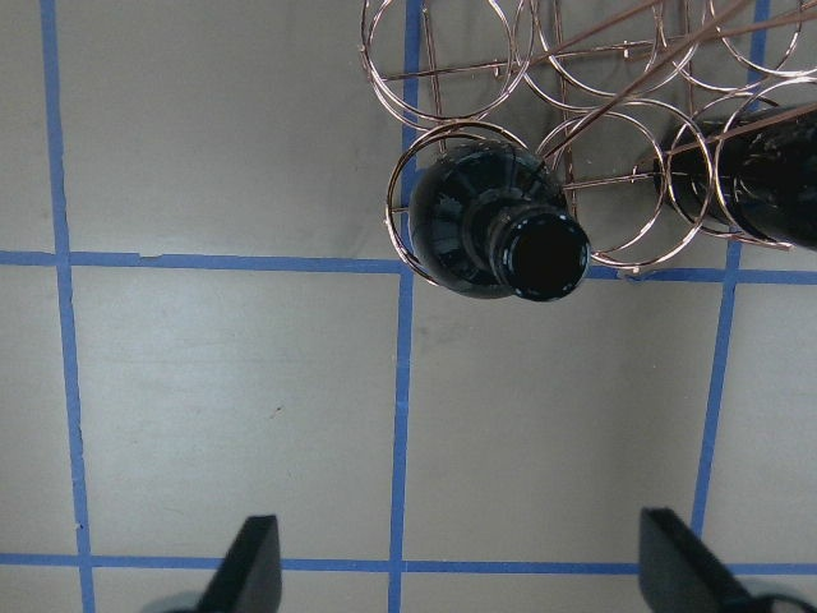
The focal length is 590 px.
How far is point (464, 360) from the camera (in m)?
0.439
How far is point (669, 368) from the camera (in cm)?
44.3
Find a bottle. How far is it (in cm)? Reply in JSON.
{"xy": [494, 233], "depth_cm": 18.8}
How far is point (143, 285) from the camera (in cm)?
42.3
